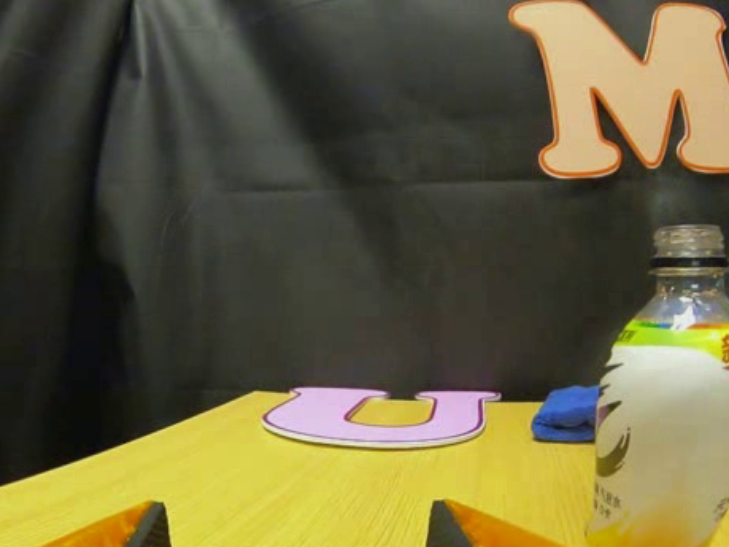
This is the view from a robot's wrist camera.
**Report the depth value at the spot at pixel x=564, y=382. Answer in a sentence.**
The depth of the spot at pixel x=564, y=382 is 28.2 in.

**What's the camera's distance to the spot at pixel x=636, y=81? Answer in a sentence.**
The camera sees the spot at pixel x=636, y=81 at a depth of 25.9 in.

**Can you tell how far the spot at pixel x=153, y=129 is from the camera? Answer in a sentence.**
Along the camera's viewing axis, the spot at pixel x=153, y=129 is 33.8 in out.

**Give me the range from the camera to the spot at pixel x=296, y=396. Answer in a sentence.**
From the lens, the spot at pixel x=296, y=396 is about 29.9 in away.

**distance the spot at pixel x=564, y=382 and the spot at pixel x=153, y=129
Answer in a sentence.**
distance from the spot at pixel x=564, y=382 to the spot at pixel x=153, y=129 is roughly 34.1 in

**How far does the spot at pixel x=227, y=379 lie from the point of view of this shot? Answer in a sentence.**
The depth of the spot at pixel x=227, y=379 is 33.7 in.

